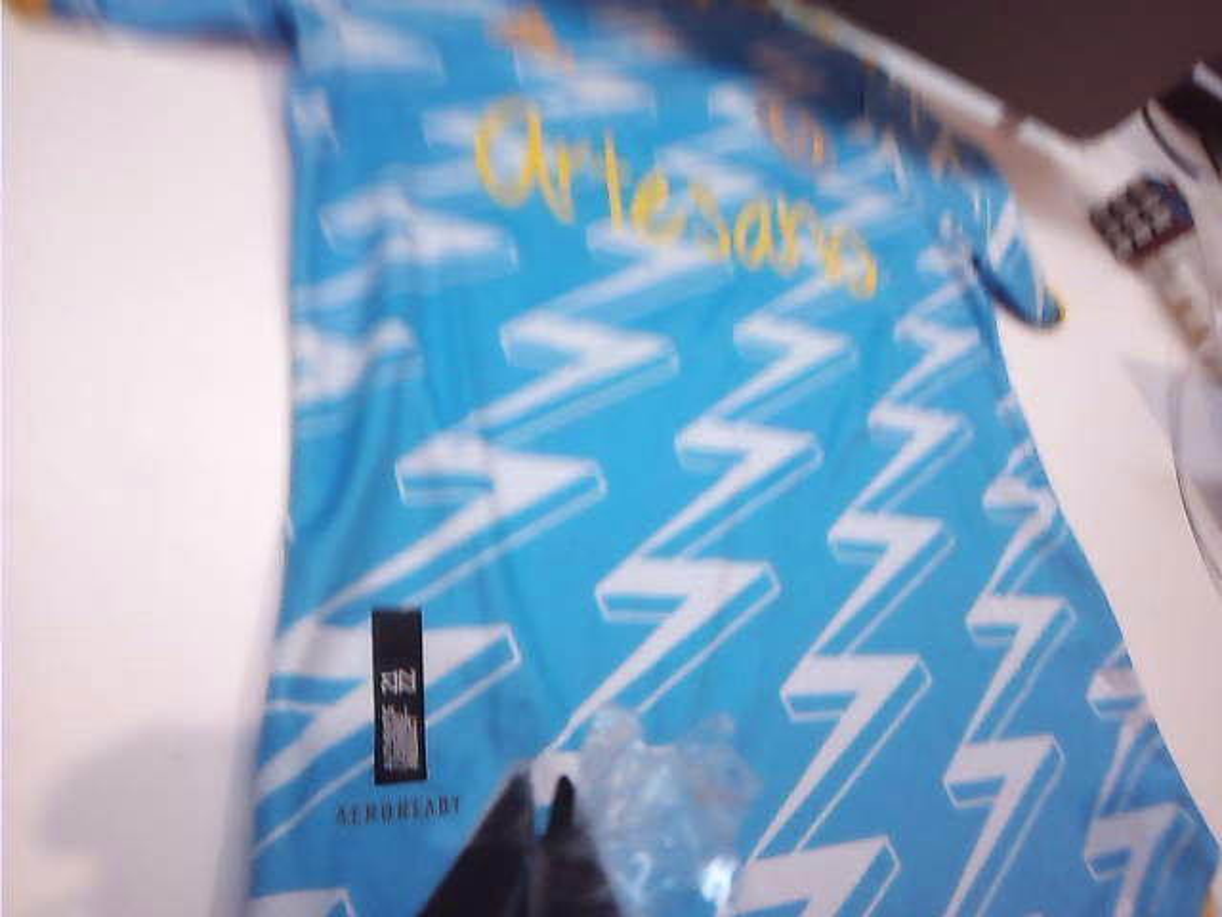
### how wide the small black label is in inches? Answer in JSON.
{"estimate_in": 0.6}

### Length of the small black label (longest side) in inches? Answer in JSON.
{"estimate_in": 2.1}

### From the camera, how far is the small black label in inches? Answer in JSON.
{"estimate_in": 10.8}

